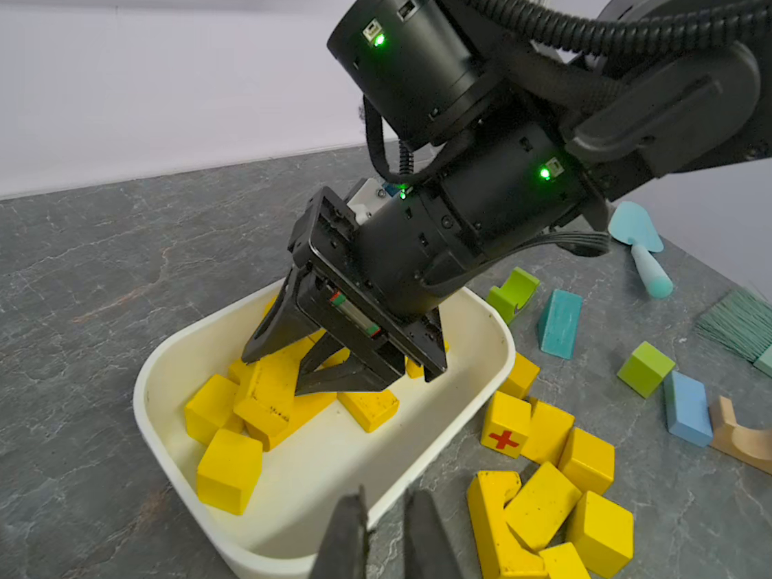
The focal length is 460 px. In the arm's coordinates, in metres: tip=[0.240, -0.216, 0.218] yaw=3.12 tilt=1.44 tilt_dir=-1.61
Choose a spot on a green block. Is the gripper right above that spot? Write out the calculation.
Green block: at (644, 369)
Where the gripper would land: below the image
Error right in the image: about 0.272 m
Error up in the image: about 0.236 m
Image right, in the arm's axes = (cos(yaw), sin(yaw)) = (cos(3.12), sin(3.12)) = (-1.000, 0.022)
Image up, in the arm's axes = (-sin(yaw), cos(yaw)) = (-0.022, -1.000)
Move = error right * image right + error up * image up = 0.272 * (-1.000, 0.022) + 0.236 * (-0.022, -1.000) = (-0.277, -0.230) m
Target = tip + move = (0.240, -0.216) + (-0.277, -0.230) = (-0.037, -0.446) m
Length of the move = sqrt((-0.277)^2 + (-0.230)^2) = 0.360 m
Lined up (within 0.02 m)? 0.360 >= 0.02, so no
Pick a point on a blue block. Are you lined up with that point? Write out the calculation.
Blue block: at (687, 408)
Where the gripper would land: below the image
Error right in the image: about 0.303 m
Error up in the image: about 0.209 m
Image right, in the arm's axes = (cos(yaw), sin(yaw)) = (cos(3.12), sin(3.12)) = (-1.000, 0.022)
Image up, in the arm's axes = (-sin(yaw), cos(yaw)) = (-0.022, -1.000)
Move = error right * image right + error up * image up = 0.303 * (-1.000, 0.022) + 0.209 * (-0.022, -1.000) = (-0.308, -0.202) m
Target = tip + move = (0.240, -0.216) + (-0.308, -0.202) = (-0.068, -0.418) m
Length of the move = sqrt((-0.308)^2 + (-0.202)^2) = 0.368 m
Lined up (within 0.02 m)? 0.368 >= 0.02, so no
